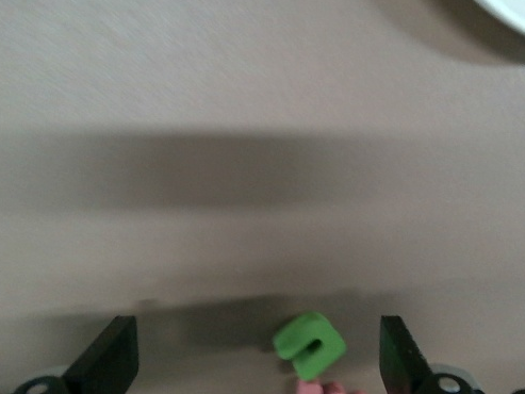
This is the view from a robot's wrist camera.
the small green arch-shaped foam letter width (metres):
0.024
